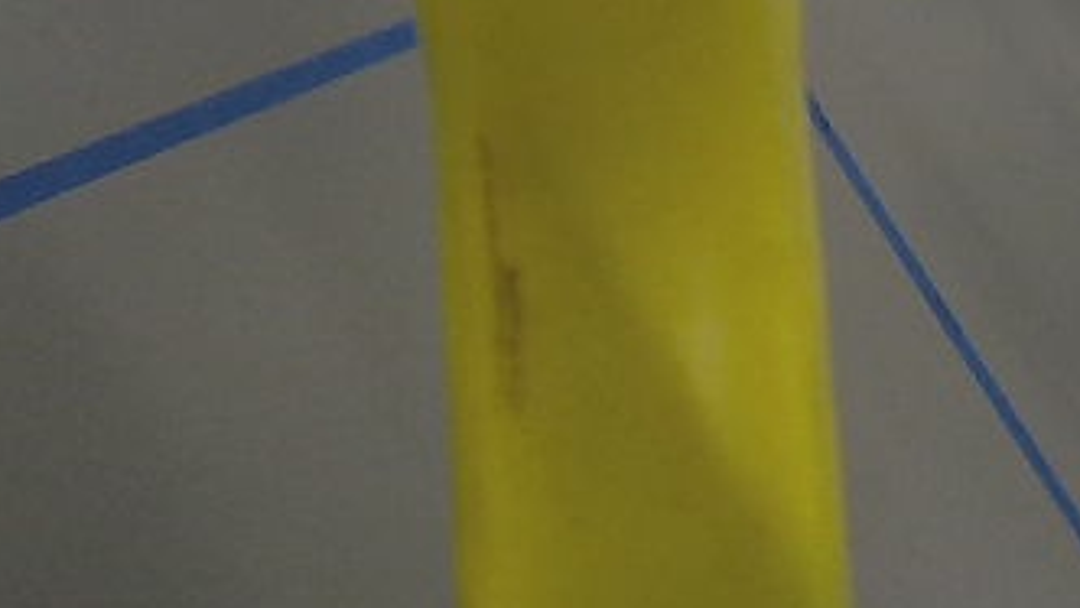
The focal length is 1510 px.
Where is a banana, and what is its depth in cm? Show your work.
Position in the image: (655, 603)
Edge pixels: (441, 219), (811, 188)
Apparent size = √((811 − 441)² + (219 − 188)²) = 371 px
Real size ≈ 3.1 cm
Depth = focal length × real size ÷ apparent size = 1510 × 3.1 ÷ 371 = 12.6 cm
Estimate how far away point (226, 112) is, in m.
0.45
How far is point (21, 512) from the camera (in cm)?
36.9
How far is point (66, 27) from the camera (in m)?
0.43
